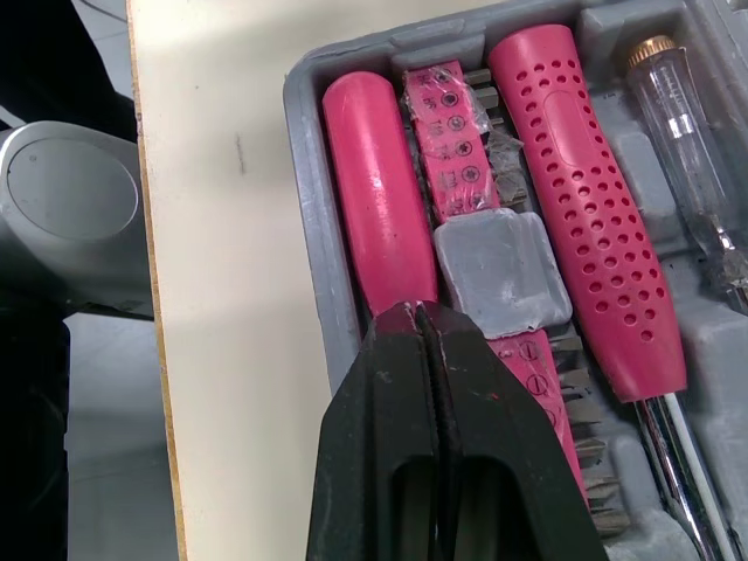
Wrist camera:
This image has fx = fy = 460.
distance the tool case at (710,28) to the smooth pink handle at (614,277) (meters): 0.07
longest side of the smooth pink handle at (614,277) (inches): 4
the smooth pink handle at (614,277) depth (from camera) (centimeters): 10
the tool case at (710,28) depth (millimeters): 108
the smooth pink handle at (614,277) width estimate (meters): 0.02
